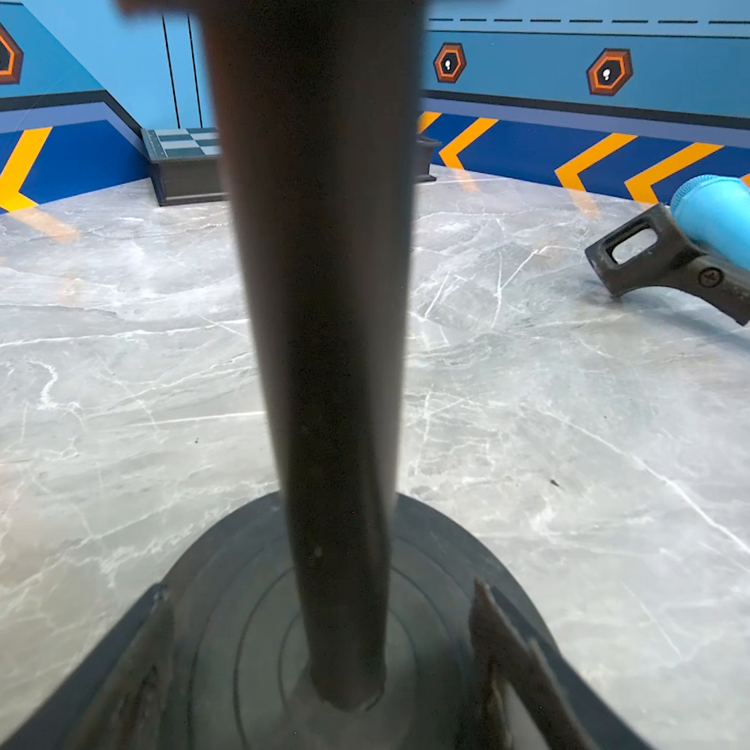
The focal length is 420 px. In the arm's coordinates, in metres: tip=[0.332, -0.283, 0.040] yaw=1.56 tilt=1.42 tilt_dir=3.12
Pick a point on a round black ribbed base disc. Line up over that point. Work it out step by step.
Round black ribbed base disc: at (244, 701)
Spot straight below the gripper: (325, 605)
Gap right in the image ≈ -0.017 m
Gap up in the image ≈ -0.013 m
Image right, in the arm's axes = (cos(yaw), sin(yaw)) = (cos(1.56), sin(1.56)) = (0.011, 1.000)
Image up, in the arm's axes = (-sin(yaw), cos(yaw)) = (-1.000, 0.011)
Move = gap right · image right + gap up · image up = -0.017 · (0.011, 1.000) + (-0.013) · (-1.000, 0.011) = (0.013, -0.017) m
Goal = tip + move = (0.332, -0.283) + (0.013, -0.017) = (0.345, -0.300) m
Length of the move = √(0.013² + (-0.017)²) = 0.021 m
Lined up already (within 0.02 m)? 0.021 ≥ 0.02, so no
